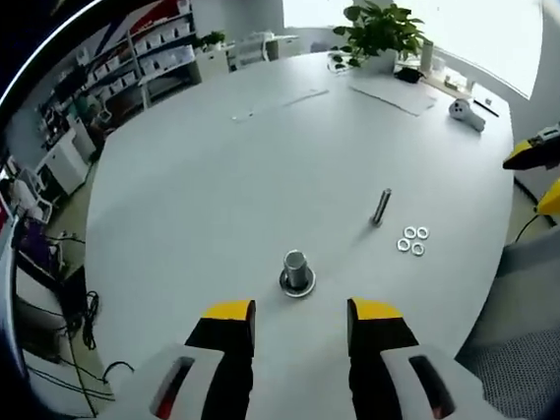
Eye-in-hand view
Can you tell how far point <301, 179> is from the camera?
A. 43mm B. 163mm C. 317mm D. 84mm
C
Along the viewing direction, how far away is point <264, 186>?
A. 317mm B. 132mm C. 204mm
A
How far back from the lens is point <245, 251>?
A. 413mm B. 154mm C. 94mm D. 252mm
D
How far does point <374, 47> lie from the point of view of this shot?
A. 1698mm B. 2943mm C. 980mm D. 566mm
D
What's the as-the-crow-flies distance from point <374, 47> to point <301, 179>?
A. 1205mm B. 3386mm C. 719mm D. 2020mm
C
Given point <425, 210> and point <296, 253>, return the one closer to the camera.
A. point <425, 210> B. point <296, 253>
B
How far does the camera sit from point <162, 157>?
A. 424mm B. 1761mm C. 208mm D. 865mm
A
